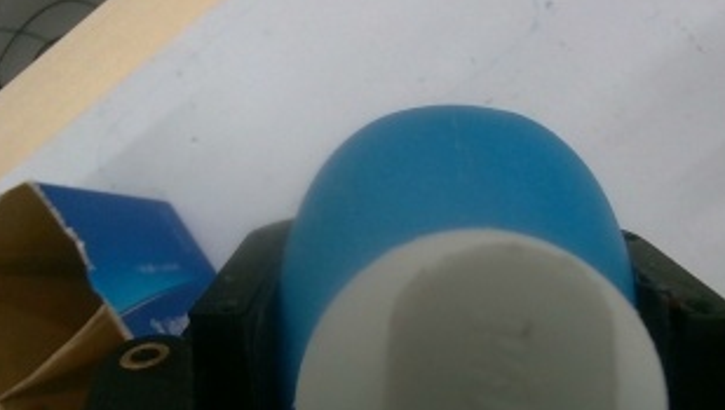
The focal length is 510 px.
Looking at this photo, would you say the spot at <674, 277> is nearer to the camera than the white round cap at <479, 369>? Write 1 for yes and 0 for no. 0
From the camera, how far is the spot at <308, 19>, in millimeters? 481 mm
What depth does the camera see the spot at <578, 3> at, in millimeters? 438 mm
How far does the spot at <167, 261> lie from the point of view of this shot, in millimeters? 406 mm
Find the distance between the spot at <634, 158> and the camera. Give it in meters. 0.423 m
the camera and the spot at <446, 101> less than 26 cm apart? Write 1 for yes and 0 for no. 0
